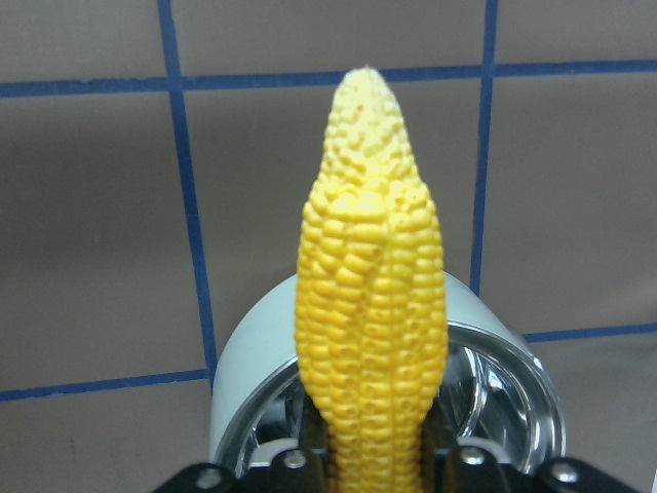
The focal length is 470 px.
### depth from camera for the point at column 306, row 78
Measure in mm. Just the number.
355

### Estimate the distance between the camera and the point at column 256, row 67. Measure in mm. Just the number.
348

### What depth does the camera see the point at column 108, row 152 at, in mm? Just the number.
350

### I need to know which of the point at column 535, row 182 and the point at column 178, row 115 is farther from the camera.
point at column 535, row 182

